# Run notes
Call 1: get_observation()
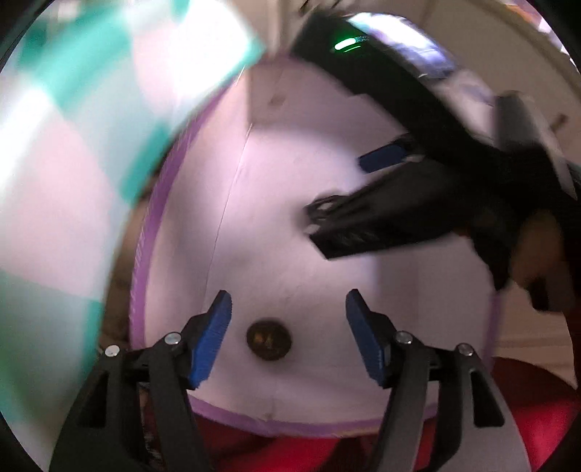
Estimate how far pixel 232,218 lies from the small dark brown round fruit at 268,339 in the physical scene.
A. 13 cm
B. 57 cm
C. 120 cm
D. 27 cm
A.
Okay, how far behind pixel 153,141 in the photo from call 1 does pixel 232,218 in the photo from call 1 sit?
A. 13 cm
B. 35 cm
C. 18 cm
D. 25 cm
A.
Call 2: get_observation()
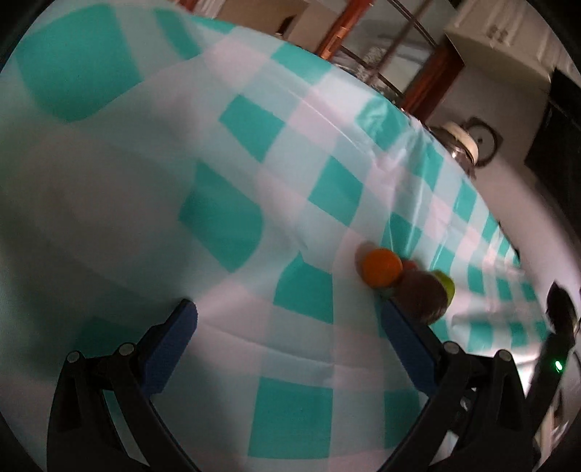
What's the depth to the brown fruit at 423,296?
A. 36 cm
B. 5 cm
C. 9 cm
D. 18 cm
D.
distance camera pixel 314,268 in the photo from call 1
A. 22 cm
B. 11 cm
A.
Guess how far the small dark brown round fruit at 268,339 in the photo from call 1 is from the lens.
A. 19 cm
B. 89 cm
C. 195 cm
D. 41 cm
A.
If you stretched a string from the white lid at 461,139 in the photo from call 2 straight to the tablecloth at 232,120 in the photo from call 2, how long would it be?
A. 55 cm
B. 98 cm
B.
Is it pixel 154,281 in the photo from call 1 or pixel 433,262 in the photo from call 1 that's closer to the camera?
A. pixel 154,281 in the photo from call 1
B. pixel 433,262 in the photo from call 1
A.
